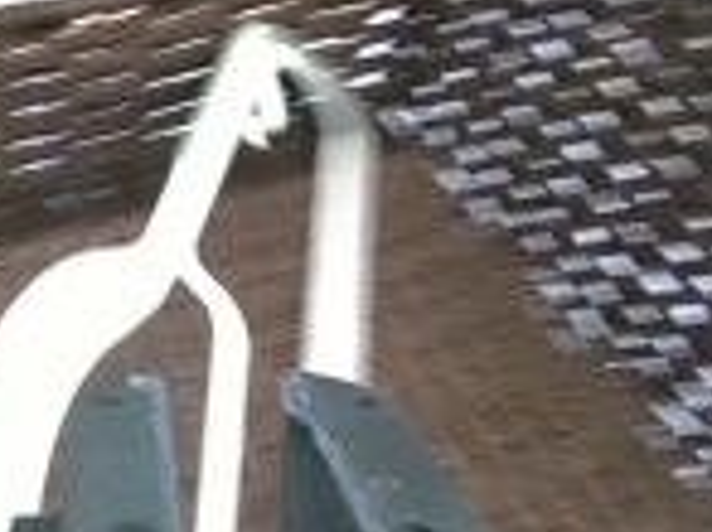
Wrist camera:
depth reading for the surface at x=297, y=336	12 inches
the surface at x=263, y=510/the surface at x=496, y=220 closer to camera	the surface at x=263, y=510
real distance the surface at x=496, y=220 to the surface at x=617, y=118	2 inches
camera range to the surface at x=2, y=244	12 inches
